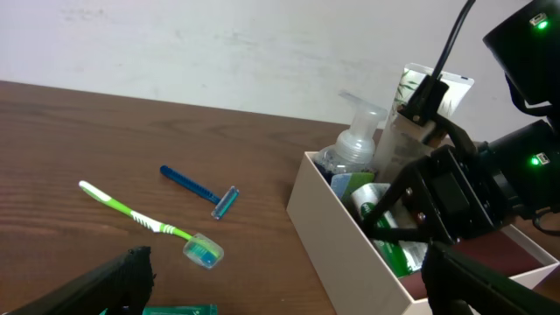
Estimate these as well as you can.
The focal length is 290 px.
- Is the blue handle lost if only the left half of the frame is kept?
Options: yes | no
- no
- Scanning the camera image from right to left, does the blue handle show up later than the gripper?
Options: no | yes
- yes
